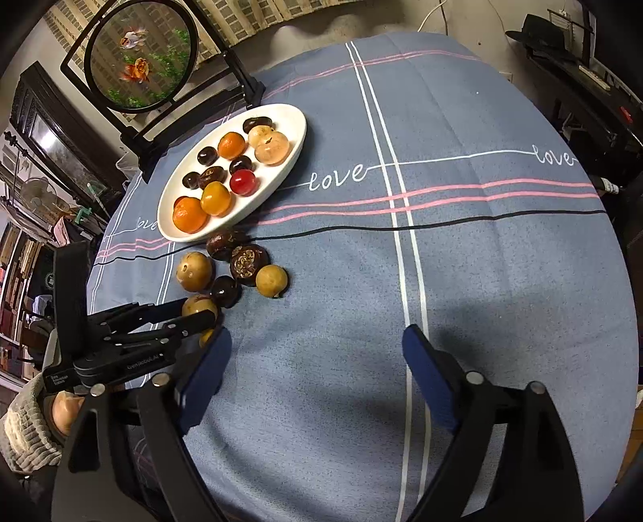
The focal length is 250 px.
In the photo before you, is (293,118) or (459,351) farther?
(293,118)

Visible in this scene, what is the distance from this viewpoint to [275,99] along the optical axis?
0.396 metres

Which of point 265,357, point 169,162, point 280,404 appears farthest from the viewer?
point 169,162

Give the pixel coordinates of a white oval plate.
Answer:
(293, 151)

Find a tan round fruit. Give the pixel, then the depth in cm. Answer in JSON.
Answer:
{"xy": [198, 307], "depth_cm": 21.8}

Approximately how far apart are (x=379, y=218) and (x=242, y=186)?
0.161 metres

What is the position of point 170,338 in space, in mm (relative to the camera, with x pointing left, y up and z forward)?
(118, -61, 165)

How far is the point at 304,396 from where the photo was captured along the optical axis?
0.167 m

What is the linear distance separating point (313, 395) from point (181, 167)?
40.7 cm

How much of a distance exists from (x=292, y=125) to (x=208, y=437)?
381mm

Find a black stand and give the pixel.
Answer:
(140, 60)

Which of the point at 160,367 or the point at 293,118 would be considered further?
the point at 293,118

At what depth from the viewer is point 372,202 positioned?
8.56 inches

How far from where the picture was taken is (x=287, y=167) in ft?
0.812

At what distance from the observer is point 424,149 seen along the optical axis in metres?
0.214

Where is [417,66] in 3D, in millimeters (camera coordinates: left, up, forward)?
(-158, 315, 278)

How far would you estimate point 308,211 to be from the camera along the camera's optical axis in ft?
0.787

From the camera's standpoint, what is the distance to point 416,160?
0.213 meters

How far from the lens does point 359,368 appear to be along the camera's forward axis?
0.163 metres

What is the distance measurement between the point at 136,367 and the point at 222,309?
0.382 feet
